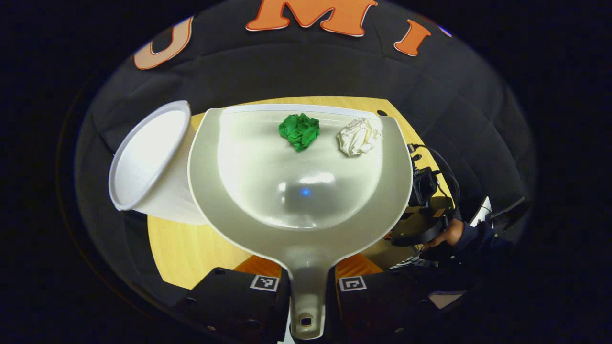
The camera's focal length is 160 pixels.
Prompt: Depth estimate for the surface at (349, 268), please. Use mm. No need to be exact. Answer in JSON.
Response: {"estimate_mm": 80}

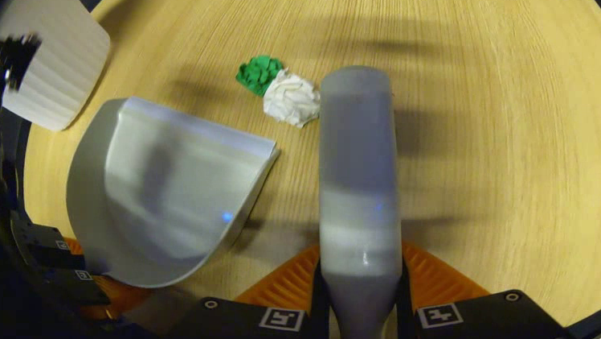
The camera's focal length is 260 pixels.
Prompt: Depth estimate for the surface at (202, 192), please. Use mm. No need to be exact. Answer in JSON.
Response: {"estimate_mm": 193}

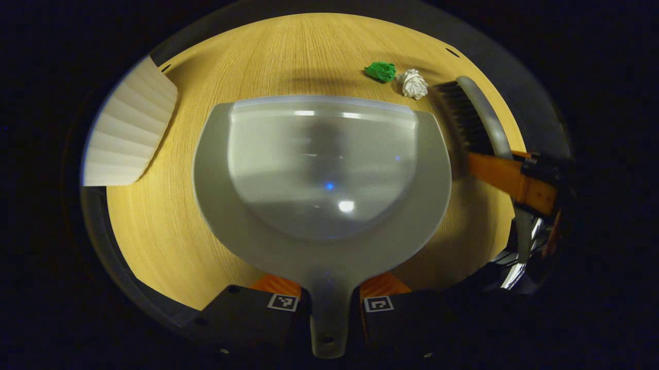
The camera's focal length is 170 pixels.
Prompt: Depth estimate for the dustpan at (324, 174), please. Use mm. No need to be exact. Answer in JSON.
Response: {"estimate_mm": 148}

